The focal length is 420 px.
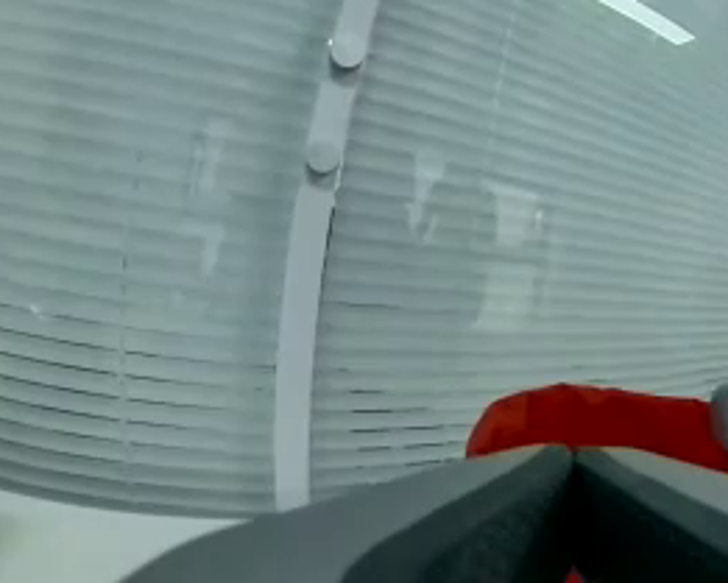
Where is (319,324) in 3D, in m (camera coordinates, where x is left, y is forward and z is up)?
(0.041, 0.412, -0.030)

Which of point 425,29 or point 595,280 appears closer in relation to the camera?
point 425,29

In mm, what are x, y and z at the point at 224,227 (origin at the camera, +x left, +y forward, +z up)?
(123, 393, 53)

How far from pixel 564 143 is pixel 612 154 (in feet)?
0.235

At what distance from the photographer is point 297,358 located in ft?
1.305

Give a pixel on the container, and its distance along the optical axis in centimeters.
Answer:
(587, 422), 22.3 centimeters

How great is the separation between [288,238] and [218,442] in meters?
0.202

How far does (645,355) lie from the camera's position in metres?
0.475

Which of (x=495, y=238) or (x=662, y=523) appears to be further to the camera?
(x=495, y=238)

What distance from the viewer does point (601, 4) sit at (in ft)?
1.262

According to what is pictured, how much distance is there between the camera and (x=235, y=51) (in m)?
0.367

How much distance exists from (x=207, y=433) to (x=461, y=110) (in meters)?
0.393

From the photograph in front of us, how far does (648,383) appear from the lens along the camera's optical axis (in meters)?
0.483

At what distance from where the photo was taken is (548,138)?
408 mm

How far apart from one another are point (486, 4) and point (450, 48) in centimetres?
7.1

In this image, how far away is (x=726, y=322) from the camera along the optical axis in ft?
1.606

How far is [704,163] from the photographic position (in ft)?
1.436
